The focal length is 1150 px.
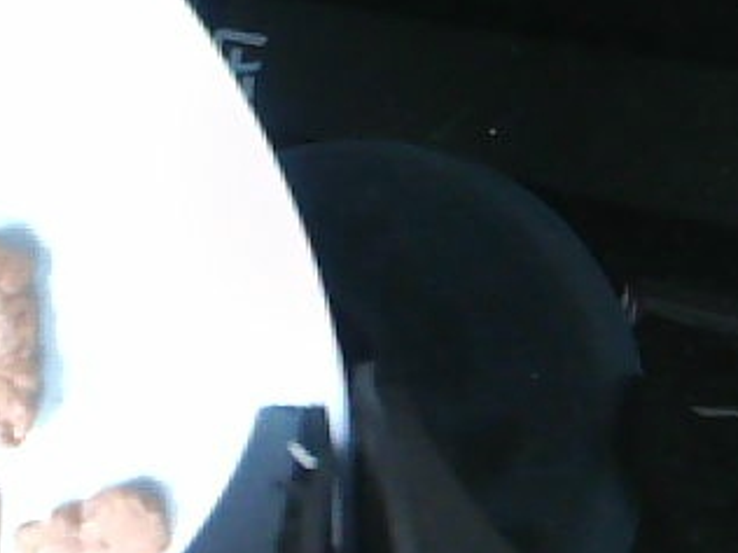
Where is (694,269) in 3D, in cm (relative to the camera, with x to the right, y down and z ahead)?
(6.1, -0.2, 22.0)

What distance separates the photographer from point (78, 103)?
129 mm

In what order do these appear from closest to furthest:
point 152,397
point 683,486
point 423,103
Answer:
point 152,397 → point 683,486 → point 423,103

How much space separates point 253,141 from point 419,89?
5.21 inches

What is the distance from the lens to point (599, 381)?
22.0cm

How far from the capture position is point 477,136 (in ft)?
0.770

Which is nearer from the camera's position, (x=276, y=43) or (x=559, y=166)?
(x=559, y=166)

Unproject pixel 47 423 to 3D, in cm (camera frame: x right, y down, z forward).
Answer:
(-3.9, 1.8, 14.2)

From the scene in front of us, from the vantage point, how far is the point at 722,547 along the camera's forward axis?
8.43 inches

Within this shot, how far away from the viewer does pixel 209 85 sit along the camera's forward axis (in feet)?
0.370

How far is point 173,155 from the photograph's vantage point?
0.400ft

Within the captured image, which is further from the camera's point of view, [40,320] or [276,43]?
[276,43]

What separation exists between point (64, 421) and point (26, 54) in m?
0.045

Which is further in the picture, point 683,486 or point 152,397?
point 683,486

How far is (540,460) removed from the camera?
0.220 metres

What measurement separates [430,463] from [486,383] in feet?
0.409

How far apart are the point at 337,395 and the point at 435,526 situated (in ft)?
0.070

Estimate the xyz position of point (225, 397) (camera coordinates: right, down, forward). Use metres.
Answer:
(-0.016, 0.013, 0.128)

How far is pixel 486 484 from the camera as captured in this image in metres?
0.219

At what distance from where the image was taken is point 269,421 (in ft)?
0.357

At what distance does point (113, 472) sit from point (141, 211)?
33 millimetres

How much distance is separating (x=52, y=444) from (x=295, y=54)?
5.10 inches

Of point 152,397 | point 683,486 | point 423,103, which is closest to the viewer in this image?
point 152,397
